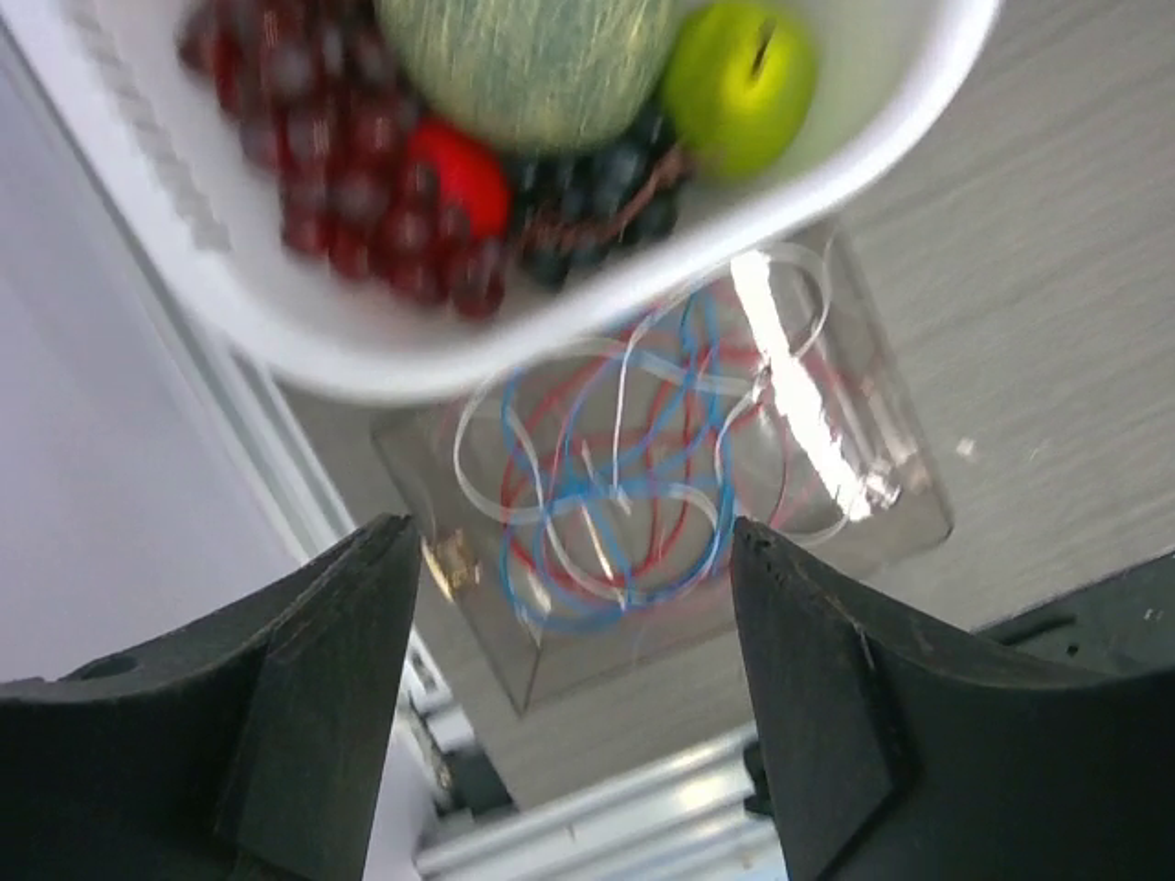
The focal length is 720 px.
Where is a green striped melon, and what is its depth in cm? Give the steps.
Location: (533, 74)
Endpoints: (410, 76), (658, 76)
Size in pixels = 658 - 410 = 248 px
Actual size ~ 9.6 cm
Distance from the camera = focal length * actual size / size in pixels = 720 * 9.6 / 248 = 27.9 cm
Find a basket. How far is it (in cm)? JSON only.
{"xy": [156, 142], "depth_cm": 24.2}
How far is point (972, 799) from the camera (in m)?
0.060
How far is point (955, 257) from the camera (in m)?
0.361
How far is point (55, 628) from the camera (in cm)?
29.1
